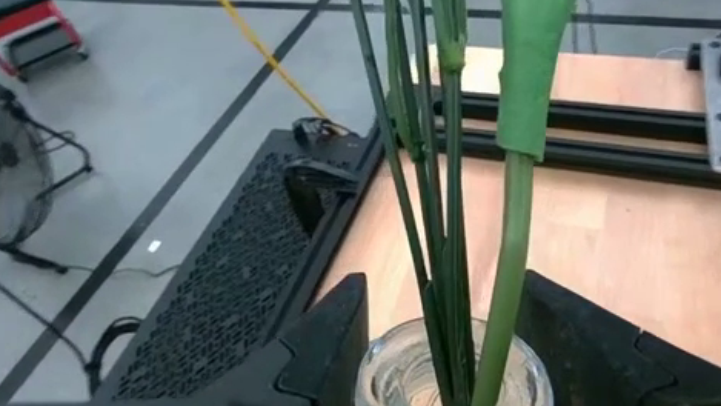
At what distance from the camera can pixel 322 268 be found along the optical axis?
1.319 feet

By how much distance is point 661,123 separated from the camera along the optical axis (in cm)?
41.7

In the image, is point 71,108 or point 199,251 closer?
point 199,251

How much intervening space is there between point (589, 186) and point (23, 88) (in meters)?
2.92

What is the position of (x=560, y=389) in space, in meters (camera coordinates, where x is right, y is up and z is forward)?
(0.033, -0.031, 0.080)

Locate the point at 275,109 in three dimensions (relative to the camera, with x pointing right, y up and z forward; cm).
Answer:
(-33.7, 37.6, 203.5)

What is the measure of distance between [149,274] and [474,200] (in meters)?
1.40

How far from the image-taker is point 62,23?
8.587ft

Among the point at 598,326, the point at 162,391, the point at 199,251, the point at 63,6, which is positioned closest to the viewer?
the point at 598,326

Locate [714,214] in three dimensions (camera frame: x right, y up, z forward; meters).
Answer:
(0.277, -0.009, 0.370)

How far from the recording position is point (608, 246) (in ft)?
1.22

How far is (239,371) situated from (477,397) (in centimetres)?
4.2

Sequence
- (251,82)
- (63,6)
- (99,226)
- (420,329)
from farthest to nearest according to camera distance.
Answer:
1. (63,6)
2. (251,82)
3. (99,226)
4. (420,329)

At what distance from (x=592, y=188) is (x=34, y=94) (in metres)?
2.81

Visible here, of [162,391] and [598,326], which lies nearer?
[598,326]

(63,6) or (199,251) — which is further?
(63,6)

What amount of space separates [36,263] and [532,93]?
1963mm

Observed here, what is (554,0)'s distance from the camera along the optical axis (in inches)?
2.96

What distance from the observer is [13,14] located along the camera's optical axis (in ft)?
8.10

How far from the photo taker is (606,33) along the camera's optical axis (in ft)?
6.33

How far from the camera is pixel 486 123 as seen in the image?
47.2 centimetres

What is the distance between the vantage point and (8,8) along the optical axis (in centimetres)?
244.4

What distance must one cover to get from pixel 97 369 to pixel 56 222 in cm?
101.0
